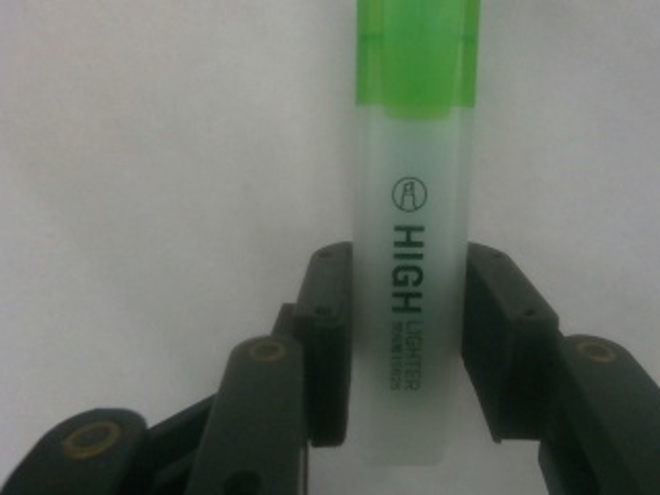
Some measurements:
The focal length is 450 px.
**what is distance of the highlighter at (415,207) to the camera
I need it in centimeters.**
8.4

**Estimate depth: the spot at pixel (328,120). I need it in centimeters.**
12.6

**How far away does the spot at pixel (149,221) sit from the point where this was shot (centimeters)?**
13.5

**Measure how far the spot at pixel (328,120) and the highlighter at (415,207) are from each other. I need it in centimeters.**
5.3

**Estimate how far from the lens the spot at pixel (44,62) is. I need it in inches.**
5.4

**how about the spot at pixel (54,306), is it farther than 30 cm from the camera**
no

